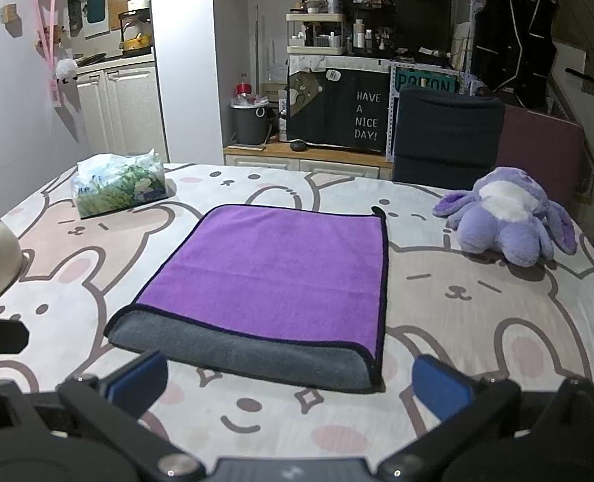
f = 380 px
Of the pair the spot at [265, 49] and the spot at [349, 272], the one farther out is the spot at [265, 49].
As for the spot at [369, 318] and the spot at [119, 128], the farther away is the spot at [119, 128].
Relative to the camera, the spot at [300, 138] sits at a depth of 233.0 centimeters.
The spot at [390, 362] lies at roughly 36.8 centimeters from the camera.
